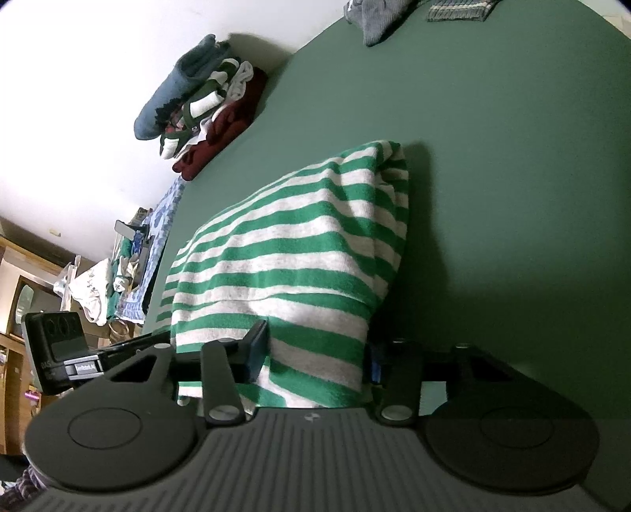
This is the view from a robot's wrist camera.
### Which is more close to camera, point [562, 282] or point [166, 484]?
Point [166, 484]

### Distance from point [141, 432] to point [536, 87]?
About 25.8 centimetres

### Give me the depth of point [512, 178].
About 13.6 centimetres

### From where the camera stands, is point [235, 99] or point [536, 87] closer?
Point [536, 87]

